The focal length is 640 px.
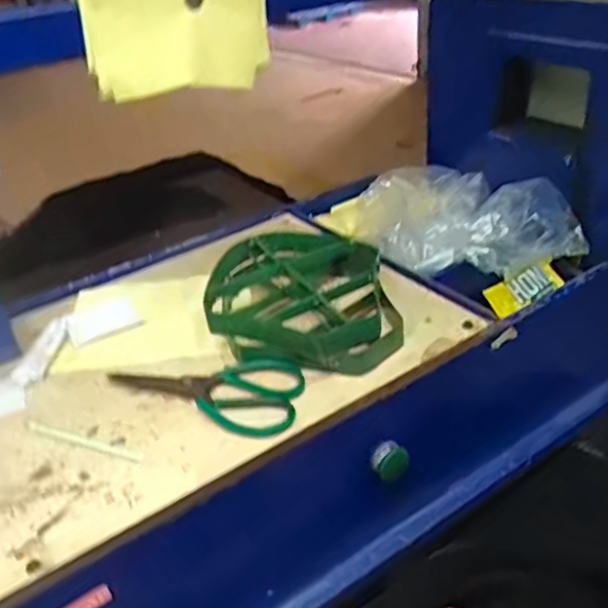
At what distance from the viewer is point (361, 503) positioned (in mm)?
675

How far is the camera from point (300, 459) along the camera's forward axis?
0.67m

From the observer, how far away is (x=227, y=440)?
604 mm

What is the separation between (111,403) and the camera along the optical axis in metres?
0.67

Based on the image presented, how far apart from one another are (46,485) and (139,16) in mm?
525

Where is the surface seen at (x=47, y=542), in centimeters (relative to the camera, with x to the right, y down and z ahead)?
(-21.0, 19.5, 52.7)

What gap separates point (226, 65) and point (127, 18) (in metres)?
0.15

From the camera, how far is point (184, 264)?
0.88 m

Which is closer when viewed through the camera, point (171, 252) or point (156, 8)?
point (156, 8)

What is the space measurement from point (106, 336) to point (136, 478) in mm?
244

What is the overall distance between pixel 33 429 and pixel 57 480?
0.09m

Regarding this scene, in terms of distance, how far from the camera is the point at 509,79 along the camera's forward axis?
1032mm

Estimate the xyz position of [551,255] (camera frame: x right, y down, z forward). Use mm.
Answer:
(368, -72, 956)

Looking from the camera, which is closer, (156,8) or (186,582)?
(186,582)

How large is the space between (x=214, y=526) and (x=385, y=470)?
0.18 metres

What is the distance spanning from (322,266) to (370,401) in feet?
0.85

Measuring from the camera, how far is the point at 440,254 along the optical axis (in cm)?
83.7

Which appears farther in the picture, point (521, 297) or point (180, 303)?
point (521, 297)

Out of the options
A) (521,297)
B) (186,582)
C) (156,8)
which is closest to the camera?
(186,582)

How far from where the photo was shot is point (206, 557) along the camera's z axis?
644 mm

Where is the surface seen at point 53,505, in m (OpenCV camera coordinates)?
(-0.218, 0.175, 0.560)

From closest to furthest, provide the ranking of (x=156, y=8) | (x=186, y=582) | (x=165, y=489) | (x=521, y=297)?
(x=165, y=489) < (x=186, y=582) < (x=156, y=8) < (x=521, y=297)

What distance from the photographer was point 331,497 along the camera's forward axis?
671mm
